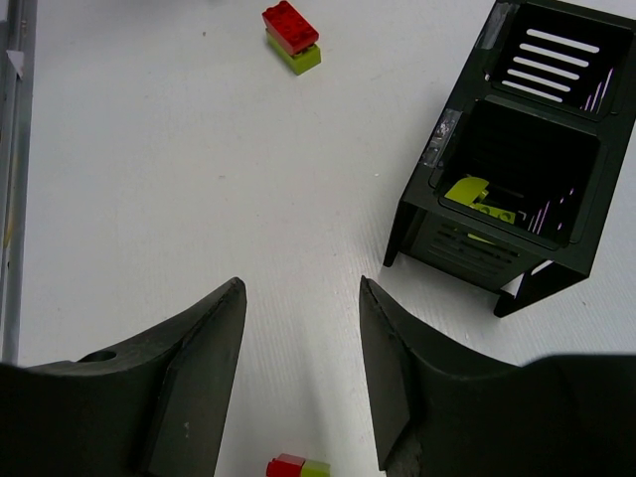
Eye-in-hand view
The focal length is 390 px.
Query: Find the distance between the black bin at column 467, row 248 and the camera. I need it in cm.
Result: about 26.4 centimeters
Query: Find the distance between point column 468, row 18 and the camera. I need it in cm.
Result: about 43.9 centimeters
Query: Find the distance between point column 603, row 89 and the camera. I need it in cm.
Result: about 26.2 centimeters
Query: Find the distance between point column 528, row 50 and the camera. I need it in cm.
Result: about 29.7 centimeters
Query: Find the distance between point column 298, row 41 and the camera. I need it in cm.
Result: about 39.6 centimeters
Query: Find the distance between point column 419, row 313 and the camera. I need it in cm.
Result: about 32.9 centimeters
